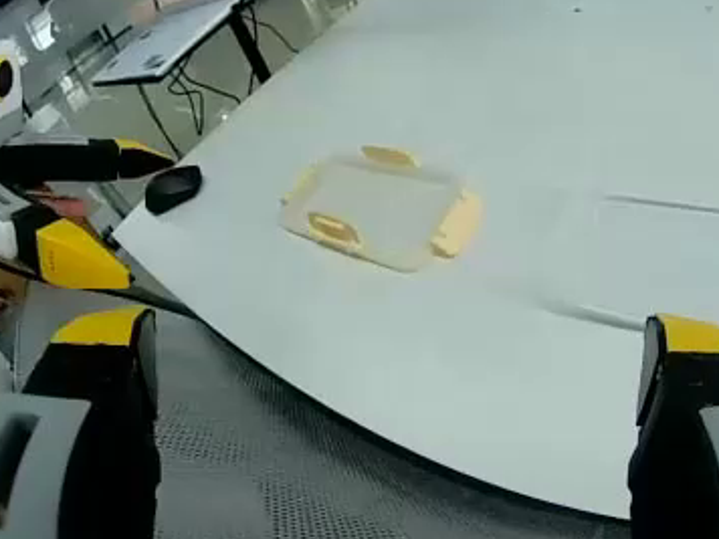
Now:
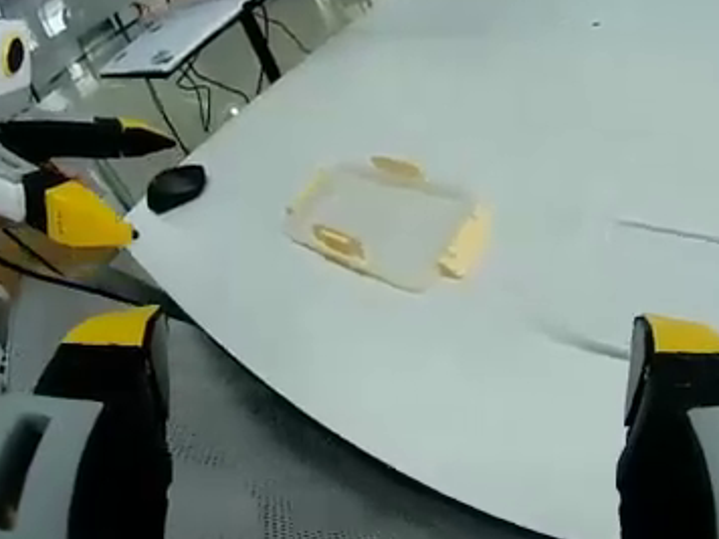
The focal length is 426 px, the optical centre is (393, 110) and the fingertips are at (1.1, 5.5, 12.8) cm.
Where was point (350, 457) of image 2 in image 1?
[361, 440]
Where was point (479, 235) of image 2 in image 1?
[469, 216]
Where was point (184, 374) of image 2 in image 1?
[184, 370]
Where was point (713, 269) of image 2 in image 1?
[703, 240]
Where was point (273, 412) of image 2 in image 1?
[283, 401]
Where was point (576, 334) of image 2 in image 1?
[574, 306]
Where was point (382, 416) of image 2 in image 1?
[388, 396]
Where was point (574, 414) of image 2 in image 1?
[575, 384]
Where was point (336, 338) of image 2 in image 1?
[336, 322]
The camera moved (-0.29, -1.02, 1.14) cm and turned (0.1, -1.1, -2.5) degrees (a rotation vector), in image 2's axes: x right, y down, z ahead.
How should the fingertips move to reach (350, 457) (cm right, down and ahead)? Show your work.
In image 1: (361, 440)
Lens distortion: too large to triangulate
Depth by eye ~ 21.5 cm
Right of the camera ~ -2.9 cm
Down from the camera ~ 23.3 cm
Offset = (right, down, depth) - fingertips = (-2.9, 23.3, 21.5) - (1.1, 5.5, 12.8) = (-4.0, 17.8, 8.7) cm
Between the fingers? no
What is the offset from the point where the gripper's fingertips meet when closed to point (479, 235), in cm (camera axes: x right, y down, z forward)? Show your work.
In image 1: (469, 216)
Lens distortion: too large to triangulate
Depth by eye ~ 33.2 cm
Right of the camera ~ 7.0 cm
Down from the camera ~ 10.2 cm
Offset = (right, down, depth) - fingertips = (7.0, 10.2, 33.2) - (1.1, 5.5, 12.8) = (5.9, 4.7, 20.4) cm
Between the fingers? no
